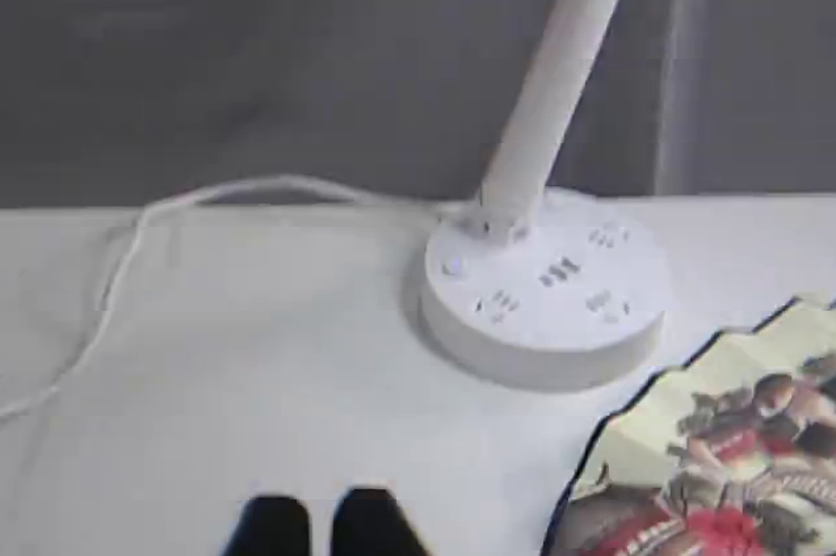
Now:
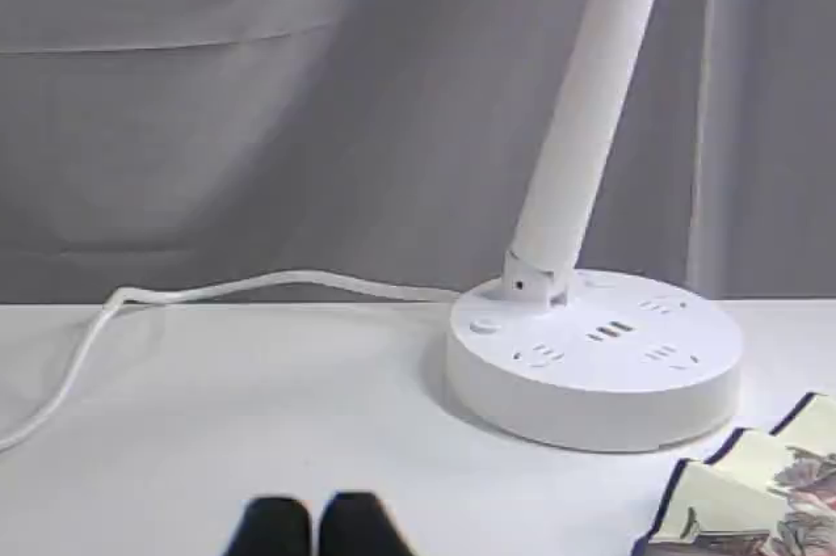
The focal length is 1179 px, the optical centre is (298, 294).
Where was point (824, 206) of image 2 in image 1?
out of view
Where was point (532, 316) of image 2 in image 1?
[495, 255]
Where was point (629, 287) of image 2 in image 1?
[582, 215]
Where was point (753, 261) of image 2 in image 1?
[737, 15]
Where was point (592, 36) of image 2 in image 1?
[557, 42]
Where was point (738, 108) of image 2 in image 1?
out of view
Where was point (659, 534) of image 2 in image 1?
[578, 483]
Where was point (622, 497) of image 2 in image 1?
[555, 440]
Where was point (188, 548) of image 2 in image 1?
[214, 497]
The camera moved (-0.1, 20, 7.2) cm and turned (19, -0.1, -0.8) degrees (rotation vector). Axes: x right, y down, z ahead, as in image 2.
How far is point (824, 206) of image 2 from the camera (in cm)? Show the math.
Match in image 1: out of view, so can't triangulate
Depth ≈ 141.8 cm
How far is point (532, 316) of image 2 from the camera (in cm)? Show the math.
Match in image 1: (495, 255)
Lens distortion: small
Corrected for the turn = (495, 255) rotated by (-19, 0.1, 0.8) degrees = (504, 660)
Parallax in y = 660 - 316 = 344 px
Pixels from centre = 660 - 294 = 366 px
Depth = (focal length * move down - pixels from centre * move ahead) / parallax = (1179 * 20 - 366 * 7.2) / 344 = (23580 - 2635.2) / 344 = 20944.8 / 344 = 60.9 cm
